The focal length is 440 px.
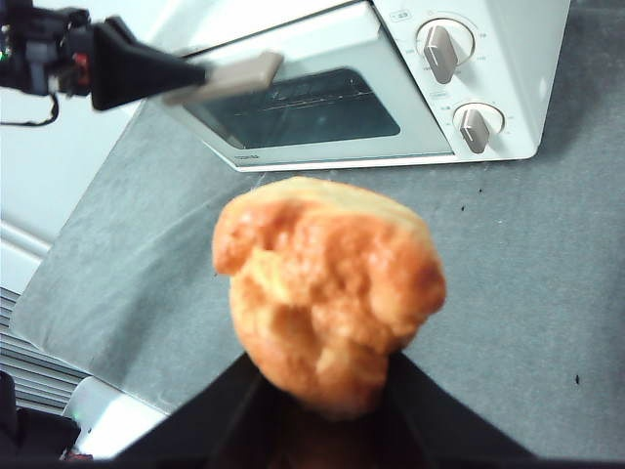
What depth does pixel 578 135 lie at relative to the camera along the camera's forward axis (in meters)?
0.365

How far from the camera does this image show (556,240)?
1.097 ft

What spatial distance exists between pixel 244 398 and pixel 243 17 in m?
0.329

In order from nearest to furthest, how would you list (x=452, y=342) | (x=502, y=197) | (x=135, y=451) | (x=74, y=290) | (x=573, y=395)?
(x=135, y=451), (x=573, y=395), (x=452, y=342), (x=502, y=197), (x=74, y=290)

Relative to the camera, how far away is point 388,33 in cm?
29.2

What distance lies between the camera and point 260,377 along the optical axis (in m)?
0.091

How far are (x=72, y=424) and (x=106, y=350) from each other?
93mm

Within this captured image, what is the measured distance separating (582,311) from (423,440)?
0.932ft

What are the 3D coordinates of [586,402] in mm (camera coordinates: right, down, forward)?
(166, 106, 276)

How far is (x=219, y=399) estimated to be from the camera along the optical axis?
0.270 feet

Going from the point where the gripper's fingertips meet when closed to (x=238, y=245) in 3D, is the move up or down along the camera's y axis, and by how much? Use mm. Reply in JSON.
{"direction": "up", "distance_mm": 27}

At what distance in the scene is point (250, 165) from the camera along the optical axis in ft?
1.835

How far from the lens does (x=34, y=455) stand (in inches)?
19.22

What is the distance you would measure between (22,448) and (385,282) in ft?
1.872

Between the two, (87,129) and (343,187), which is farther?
(87,129)

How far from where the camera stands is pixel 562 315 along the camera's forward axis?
0.307m

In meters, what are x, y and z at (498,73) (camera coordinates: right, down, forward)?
(0.115, -0.103, 0.285)

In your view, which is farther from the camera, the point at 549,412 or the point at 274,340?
the point at 549,412

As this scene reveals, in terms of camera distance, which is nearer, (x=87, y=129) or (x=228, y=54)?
(x=228, y=54)

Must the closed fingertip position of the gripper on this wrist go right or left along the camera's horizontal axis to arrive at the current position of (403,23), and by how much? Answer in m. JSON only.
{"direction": "right", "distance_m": 0.051}

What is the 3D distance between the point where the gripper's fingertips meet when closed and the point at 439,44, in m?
0.213

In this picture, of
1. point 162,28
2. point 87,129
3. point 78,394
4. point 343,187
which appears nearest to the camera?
point 343,187

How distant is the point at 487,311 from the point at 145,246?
50.7 centimetres

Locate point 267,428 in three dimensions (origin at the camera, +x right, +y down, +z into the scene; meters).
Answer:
(-0.012, 0.043, 0.096)

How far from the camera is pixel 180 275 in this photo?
576 mm

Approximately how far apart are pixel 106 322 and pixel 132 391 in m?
0.140

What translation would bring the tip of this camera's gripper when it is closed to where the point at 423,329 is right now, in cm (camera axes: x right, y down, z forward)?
(8.3, 4.9, 23.4)
